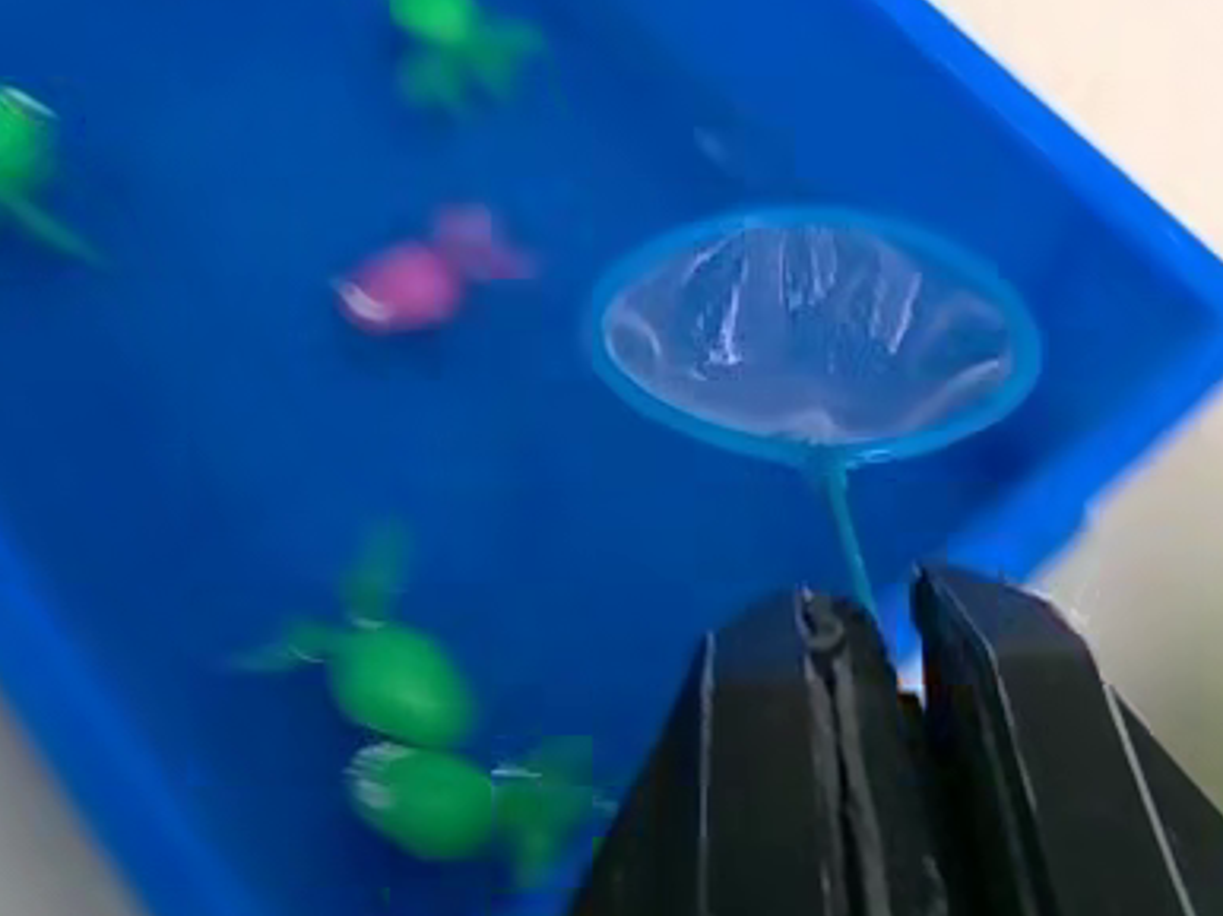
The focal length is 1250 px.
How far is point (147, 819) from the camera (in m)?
0.153
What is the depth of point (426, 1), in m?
0.288
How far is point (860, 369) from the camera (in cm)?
20.8
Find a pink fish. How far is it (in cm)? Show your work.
Pixel: (410, 286)
Opposite edges: (349, 322), (500, 235)
Apparent span = √((500 − 349)² + (322 − 235)²) = 174 px
True span ≈ 3.9 cm
Depth = focal length × true span ÷ apparent span = 1250 × 3.9 ÷ 174 = 28.0 cm
